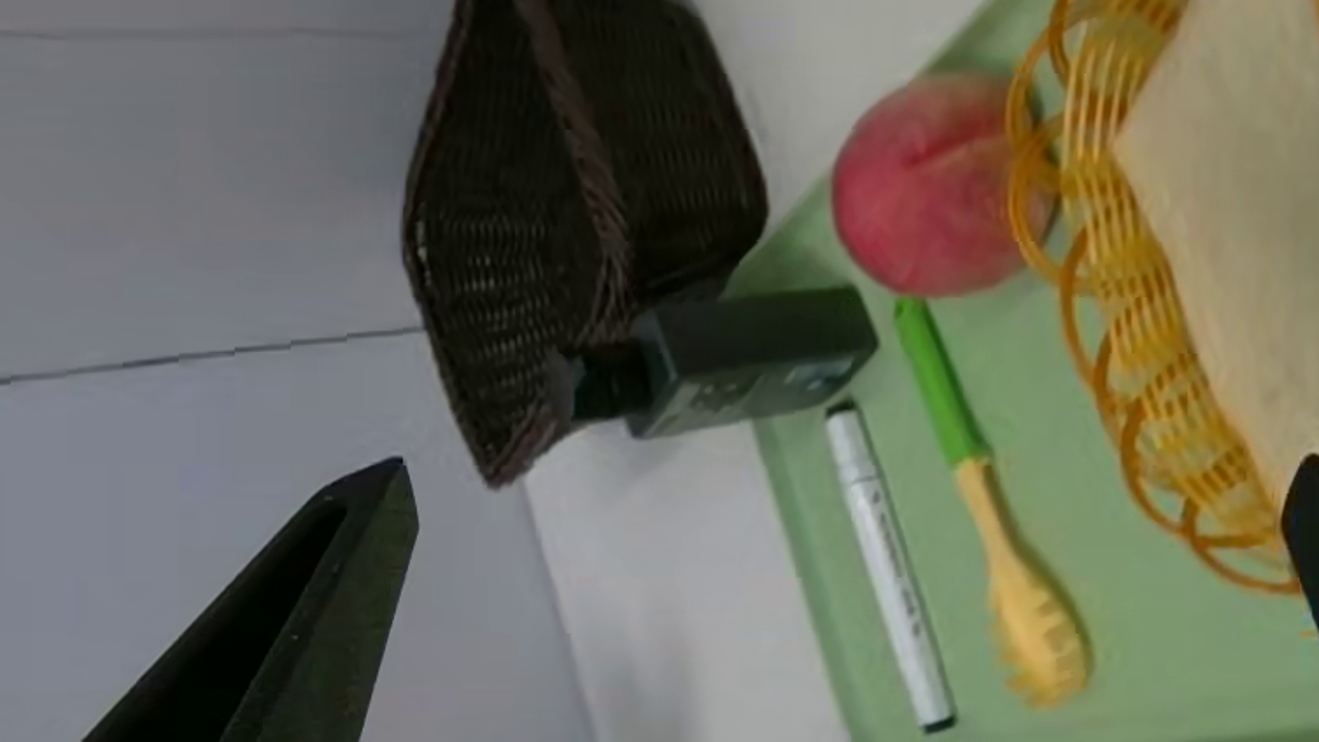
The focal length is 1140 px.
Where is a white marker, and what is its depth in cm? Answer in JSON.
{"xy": [845, 427], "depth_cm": 51.0}
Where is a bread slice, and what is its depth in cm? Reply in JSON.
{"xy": [1304, 153], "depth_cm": 23.4}
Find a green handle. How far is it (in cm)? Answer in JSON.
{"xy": [945, 433], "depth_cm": 44.7}
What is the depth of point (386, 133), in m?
0.67
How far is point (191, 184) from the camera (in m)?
0.66
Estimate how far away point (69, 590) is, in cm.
82.2
